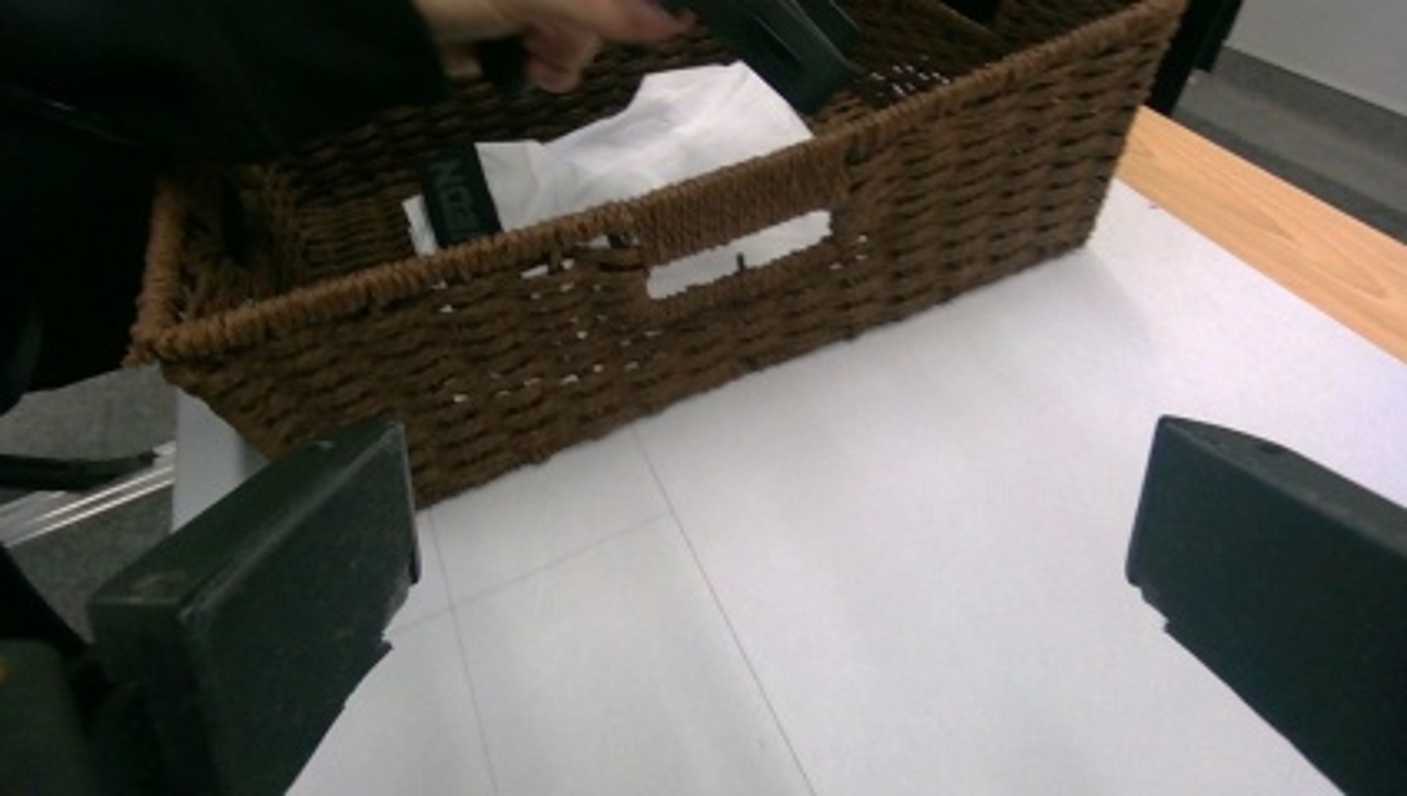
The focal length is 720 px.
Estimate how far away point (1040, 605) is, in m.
0.251
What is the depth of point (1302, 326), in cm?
31.8
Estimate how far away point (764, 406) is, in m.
0.319
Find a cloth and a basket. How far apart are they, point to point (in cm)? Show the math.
Cloth: at (645, 140), depth ≈ 43.4 cm
Basket: at (748, 316), depth ≈ 30.4 cm
Offset across the image ≈ 13.2 cm
Depth offset = 43.4 - 30.4 = 13.0 cm
Total distance = √(offset across the image² + depth offset²) = √(13.2² + 13.0²) = 18.5 cm
